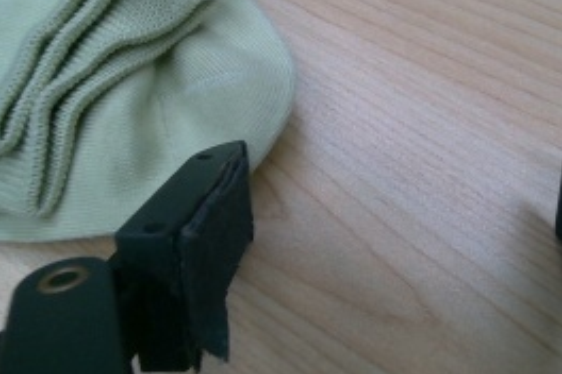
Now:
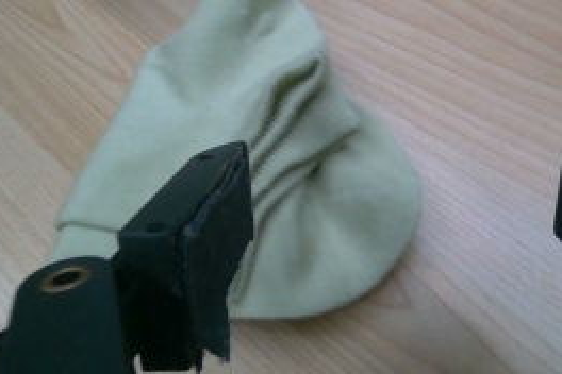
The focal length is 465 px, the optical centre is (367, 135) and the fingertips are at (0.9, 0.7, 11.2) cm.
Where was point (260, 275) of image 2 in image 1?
[76, 182]
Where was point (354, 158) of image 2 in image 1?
[213, 39]
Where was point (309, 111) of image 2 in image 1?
out of view
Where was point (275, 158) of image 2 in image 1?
[98, 35]
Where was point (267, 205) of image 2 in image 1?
[86, 94]
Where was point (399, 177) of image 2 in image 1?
[267, 58]
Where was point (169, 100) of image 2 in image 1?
out of view
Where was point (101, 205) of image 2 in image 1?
out of view
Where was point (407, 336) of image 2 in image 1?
[281, 251]
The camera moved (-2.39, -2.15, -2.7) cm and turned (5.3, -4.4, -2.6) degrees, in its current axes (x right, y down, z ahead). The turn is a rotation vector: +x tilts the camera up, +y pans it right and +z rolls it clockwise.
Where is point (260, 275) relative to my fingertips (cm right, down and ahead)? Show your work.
In image 1: (76, 182)
Lens distortion: small
With the camera's turn undone = (76, 182) rotated by (-5.3, 4.4, 2.6) degrees = (118, 211)
Disparity in x = 118 − 260 = -142 px
Pixels from centre = 118 − 367 = -249 px
Depth = (focal length × move right − pixels from centre × move ahead) / disparity = (465 × (-2.39) − (-249) × (-2.7)) / (-142) = (-1111.35 − 672.3) / (-142) = -1783.65 / (-142) = 12.6 cm
Right of the camera = (x − centre x) × depth / focal length = (260 − 367) × 12.6 / 465 = -2.9 cm
Down from the camera = (y − centre y) × depth / focal length = (275 − 135) × 12.6 / 465 = 3.8 cm
From the fingertips = (right, down, depth) − fingertips = (-2.9, 3.8, 12.6) − (0.9, 0.7, 11.2) = (-3.8, 3.1, 1.4) cm
Would the fingertips close on that exact spot? no
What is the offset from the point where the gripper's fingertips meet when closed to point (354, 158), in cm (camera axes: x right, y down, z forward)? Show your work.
In image 1: (213, 39)
Lens distortion: small
With the camera's turn undone = (213, 39) rotated by (-5.3, 4.4, 2.6) degrees = (257, 79)
Disparity in x = 257 − 354 = -97 px
Pixels from centre = 257 − 367 = -110 px
Depth = (focal length × move right − pixels from centre × move ahead) / disparity = (465 × (-2.39) − (-110) × (-2.7)) / (-97) = (-1111.35 − 297) / (-97) = -1408.35 / (-97) = 14.5 cm
Right of the camera = (x − centre x) × depth / focal length = (354 − 367) × 14.5 / 465 = -0.4 cm
Down from the camera = (y − centre y) × depth / focal length = (158 − 135) × 14.5 / 465 = 0.7 cm
From the fingertips = (right, down, depth) − fingertips = (-0.4, 0.7, 14.5) − (0.9, 0.7, 11.2) = (-1.3, 0.0, 3.3) cm
Would the fingertips close on that exact spot? no
